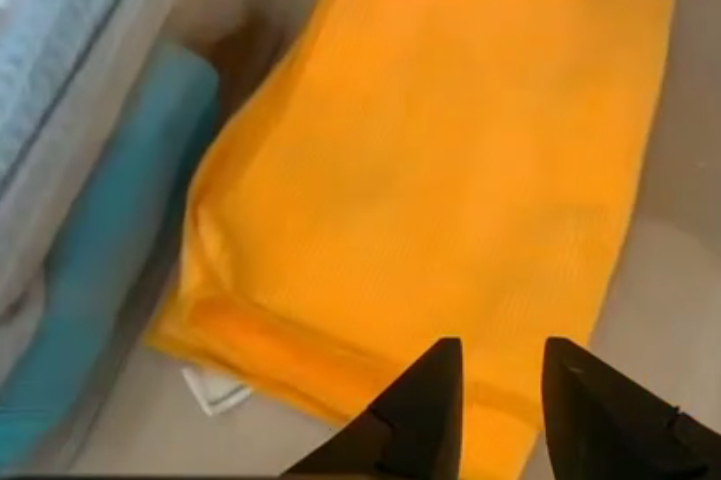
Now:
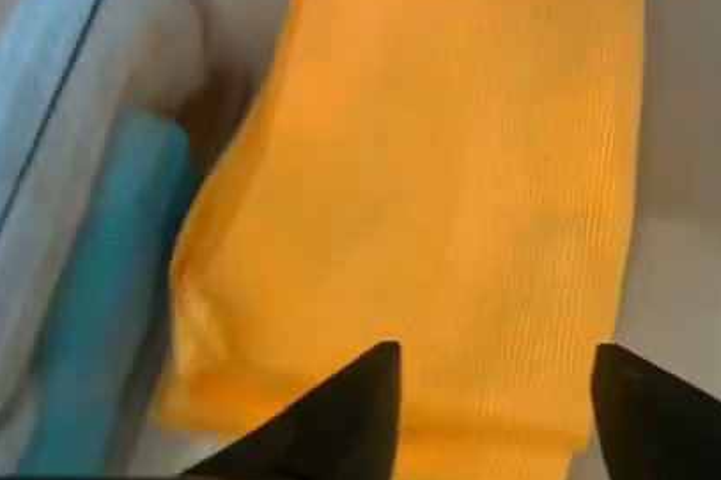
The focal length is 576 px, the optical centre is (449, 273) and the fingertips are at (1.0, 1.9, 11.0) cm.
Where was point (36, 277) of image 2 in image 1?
[60, 184]
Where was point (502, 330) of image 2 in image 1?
[494, 303]
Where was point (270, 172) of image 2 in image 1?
[290, 126]
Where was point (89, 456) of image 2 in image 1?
[83, 361]
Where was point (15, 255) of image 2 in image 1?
[45, 161]
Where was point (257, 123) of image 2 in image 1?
[284, 78]
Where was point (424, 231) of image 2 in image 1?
[432, 203]
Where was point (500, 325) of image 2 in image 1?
[493, 298]
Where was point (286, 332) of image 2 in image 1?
[286, 275]
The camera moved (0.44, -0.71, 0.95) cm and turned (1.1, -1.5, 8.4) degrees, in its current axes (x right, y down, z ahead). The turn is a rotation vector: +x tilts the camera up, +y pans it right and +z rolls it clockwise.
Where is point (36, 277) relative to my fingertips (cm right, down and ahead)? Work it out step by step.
In image 1: (60, 184)
Lens distortion: small
Corrected for the turn = (60, 184) rotated by (-1.1, 1.5, -8.4) degrees = (74, 252)
Parallax in x = 74 - 36 = 38 px
Pixels from centre = 74 - 449 = -375 px
Depth = (focal length × move right - pixels from centre × move ahead) / parallax = (576 × 0.44 - (-375) × 0.95) / 38 = (253.44 - (-356.25)) / 38 = 609.69 / 38 = 16.0 cm
Right of the camera = (x - centre x) × depth / focal length = (36 - 449) × 16.0 / 576 = -11.5 cm
Down from the camera = (y - centre y) × depth / focal length = (277 - 273) × 16.0 / 576 = 0.1 cm
From the fingertips = (right, down, depth) - fingertips = (-11.5, 0.1, 16.0) - (1.0, 1.9, 11.0) = (-12.5, -1.8, 5.0) cm
Between the fingers? no
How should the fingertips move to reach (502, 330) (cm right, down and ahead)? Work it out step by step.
In image 1: (494, 303)
Lens distortion: small
Corrected for the turn = (494, 303) rotated by (-1.1, 1.5, -8.4) degrees = (514, 306)
Parallax in y = 306 - 330 = -24 px
Pixels from centre = 306 - 273 = 33 px
Depth = (focal length × move down - pixels from centre × move ahead) / parallax = (576 × (-0.71) - 33 × 0.95) / (-24) = (-408.96 - 31.35) / (-24) = -440.31 / (-24) = 18.3 cm
Right of the camera = (x - centre x) × depth / focal length = (502 - 449) × 18.3 / 576 = 1.7 cm
Down from the camera = (y - centre y) × depth / focal length = (330 - 273) × 18.3 / 576 = 1.8 cm
From the fingertips = (right, down, depth) - fingertips = (1.7, 1.8, 18.3) - (1.0, 1.9, 11.0) = (0.7, -0.1, 7.3) cm
Between the fingers? no
